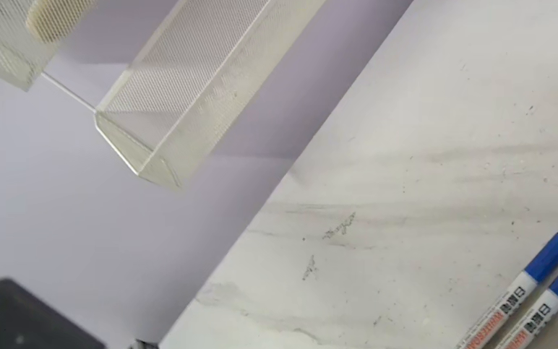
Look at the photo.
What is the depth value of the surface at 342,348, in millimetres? 433 millimetres.
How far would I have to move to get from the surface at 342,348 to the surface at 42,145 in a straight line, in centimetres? 42 centimetres.
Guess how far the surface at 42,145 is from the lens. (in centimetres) 62 centimetres.
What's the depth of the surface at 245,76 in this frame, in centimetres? 53 centimetres.
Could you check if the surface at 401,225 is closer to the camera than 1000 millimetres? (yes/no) Yes.
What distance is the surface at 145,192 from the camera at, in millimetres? 678 millimetres.
